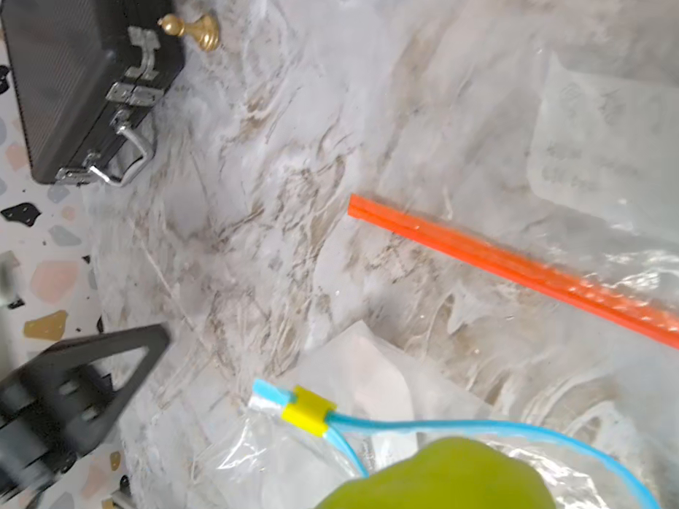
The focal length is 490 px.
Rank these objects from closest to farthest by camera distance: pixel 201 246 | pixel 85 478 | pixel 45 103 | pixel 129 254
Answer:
1. pixel 201 246
2. pixel 45 103
3. pixel 129 254
4. pixel 85 478

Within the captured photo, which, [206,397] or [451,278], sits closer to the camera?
[451,278]

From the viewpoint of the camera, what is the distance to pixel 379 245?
0.304 metres

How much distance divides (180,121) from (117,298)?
0.282m

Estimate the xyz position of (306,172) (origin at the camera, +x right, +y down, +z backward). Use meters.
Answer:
(-0.020, -0.052, -0.354)

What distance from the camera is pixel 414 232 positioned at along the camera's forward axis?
28.0 centimetres

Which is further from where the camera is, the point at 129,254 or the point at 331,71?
the point at 129,254

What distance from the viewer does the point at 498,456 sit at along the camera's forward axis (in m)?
0.091

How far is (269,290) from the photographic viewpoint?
1.320 ft

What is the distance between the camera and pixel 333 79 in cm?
32.4

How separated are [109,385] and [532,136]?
0.312m

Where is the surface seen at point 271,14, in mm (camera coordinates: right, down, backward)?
(-44, -156, -367)

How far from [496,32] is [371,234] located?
0.129 metres

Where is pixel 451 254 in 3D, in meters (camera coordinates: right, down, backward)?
(0.062, 0.000, -0.261)

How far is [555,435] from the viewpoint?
8.70 inches

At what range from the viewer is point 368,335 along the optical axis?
319 millimetres

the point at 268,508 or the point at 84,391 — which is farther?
the point at 268,508

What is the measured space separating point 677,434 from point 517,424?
0.076 meters

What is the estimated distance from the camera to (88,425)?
34.2 cm

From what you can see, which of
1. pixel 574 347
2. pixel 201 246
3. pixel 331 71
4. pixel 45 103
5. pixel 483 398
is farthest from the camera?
pixel 45 103

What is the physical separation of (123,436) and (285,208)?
0.500 meters

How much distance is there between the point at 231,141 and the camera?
426 millimetres

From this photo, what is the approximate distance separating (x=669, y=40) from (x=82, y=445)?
38.5 centimetres
